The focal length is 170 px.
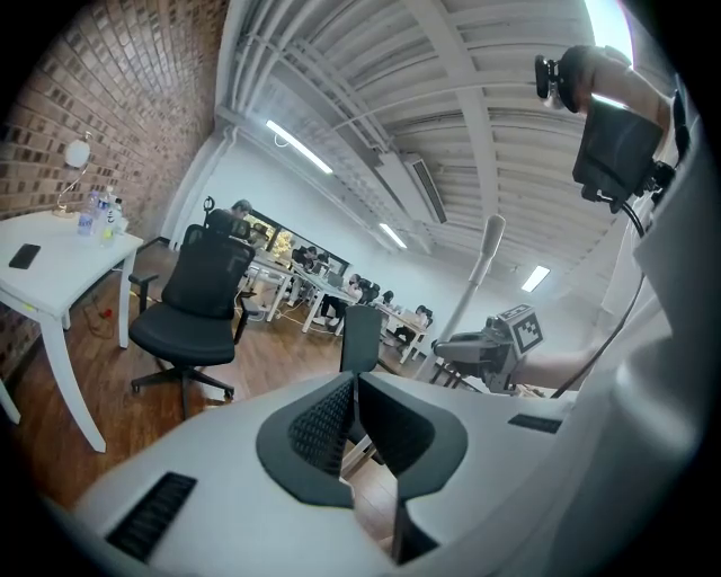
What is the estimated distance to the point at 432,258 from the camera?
4.630 metres

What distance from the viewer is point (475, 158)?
1240mm

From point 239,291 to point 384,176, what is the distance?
9.180 feet

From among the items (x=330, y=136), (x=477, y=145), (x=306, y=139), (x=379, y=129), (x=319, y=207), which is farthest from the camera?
(x=319, y=207)

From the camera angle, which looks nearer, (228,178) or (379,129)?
(379,129)

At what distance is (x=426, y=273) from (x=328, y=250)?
9.399 ft

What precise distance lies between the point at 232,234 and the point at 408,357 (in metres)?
3.916

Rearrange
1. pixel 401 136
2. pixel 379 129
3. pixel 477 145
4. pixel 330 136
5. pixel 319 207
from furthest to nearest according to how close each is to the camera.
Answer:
pixel 319 207, pixel 330 136, pixel 401 136, pixel 379 129, pixel 477 145

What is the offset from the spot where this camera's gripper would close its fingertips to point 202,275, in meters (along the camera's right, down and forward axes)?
(-0.984, -0.097, 0.771)

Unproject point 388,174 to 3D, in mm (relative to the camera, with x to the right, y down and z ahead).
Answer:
(512, -1625, 2274)

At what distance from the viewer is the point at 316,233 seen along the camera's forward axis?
4310 mm

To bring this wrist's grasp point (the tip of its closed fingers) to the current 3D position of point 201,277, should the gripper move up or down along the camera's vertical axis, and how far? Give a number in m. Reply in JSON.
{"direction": "up", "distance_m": 0.082}

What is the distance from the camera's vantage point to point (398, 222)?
14.743 ft

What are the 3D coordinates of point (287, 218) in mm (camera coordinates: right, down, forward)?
(-1544, -1507, 3699)

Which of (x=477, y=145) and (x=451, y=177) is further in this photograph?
(x=451, y=177)

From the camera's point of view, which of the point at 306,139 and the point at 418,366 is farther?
the point at 418,366

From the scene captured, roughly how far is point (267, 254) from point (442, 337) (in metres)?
2.669

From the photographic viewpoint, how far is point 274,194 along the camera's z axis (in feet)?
10.812

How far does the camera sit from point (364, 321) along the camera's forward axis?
962mm

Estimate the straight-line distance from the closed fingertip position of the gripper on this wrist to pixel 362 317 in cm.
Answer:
84.5

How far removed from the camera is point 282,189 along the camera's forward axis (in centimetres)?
336.6

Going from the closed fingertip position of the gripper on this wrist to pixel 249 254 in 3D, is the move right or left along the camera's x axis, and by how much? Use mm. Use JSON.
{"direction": "left", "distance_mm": 788}

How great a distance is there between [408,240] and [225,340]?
198.49 inches

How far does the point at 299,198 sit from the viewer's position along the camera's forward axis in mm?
3697

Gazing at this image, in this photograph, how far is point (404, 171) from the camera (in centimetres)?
204.1

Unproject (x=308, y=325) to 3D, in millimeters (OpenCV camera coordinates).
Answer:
(-680, 635, 2435)

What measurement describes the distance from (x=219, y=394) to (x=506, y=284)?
522.1 cm
